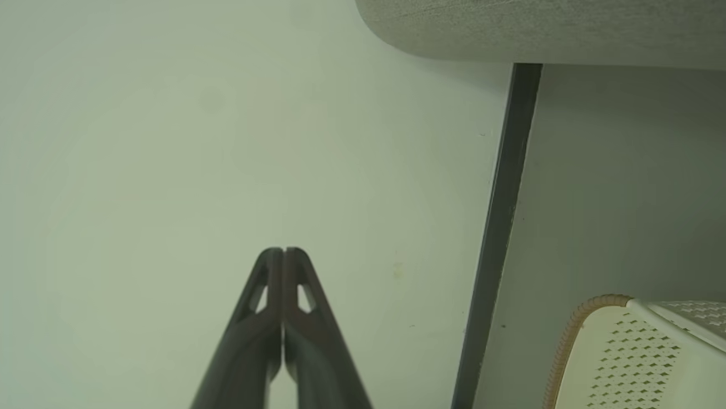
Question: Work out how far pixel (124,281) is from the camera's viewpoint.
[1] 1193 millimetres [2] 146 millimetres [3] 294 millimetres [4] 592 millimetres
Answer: [4]

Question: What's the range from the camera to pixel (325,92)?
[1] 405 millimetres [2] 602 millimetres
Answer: [2]

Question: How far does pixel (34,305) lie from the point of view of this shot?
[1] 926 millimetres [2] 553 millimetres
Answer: [2]

